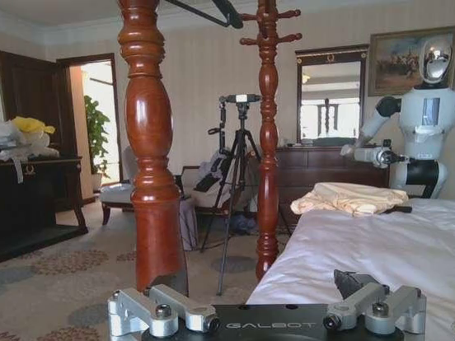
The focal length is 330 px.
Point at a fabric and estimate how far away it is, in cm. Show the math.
Pixel: (356, 199)
Edges: (301, 197), (404, 202)
Span in pixels = sqrt((404 - 301)^2 + (202 - 197)^2) = 103 px
Real span ≈ 44.9 cm
Depth = focal length * real span / span in pixels = 330 * 44.9 / 103 = 143.9 cm
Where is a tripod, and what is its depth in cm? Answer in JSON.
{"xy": [239, 150], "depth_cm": 226.7}
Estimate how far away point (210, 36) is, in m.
3.756
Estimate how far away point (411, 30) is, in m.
3.172
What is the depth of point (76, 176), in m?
3.349
